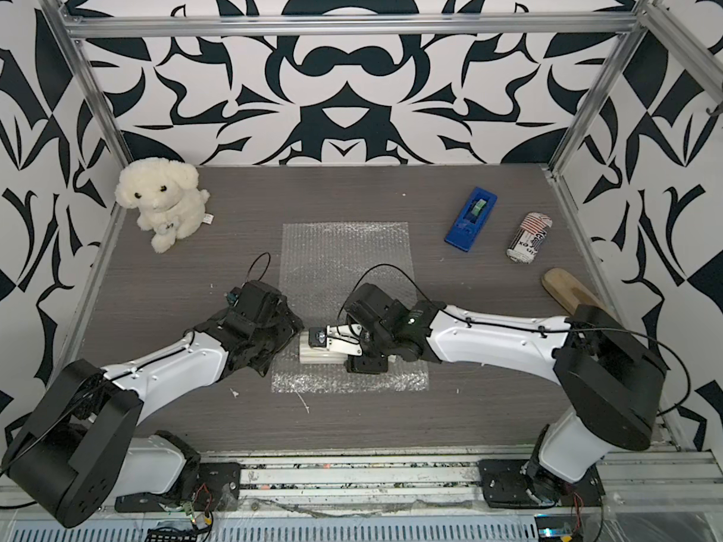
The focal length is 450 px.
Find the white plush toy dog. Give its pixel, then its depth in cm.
(166, 195), 94.5 cm
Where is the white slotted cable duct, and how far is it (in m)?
(46, 534), 0.717 m
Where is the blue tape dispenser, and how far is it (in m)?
(471, 219), 1.055 m
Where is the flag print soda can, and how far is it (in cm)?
(525, 244), 102.9 cm
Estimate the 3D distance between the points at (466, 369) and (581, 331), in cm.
42.0
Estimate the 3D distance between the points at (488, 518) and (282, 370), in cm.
41.9
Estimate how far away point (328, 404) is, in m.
0.848
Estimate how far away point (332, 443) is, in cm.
80.8
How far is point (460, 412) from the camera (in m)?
0.849
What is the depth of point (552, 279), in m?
0.983
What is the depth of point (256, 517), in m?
0.727
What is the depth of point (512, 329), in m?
0.536
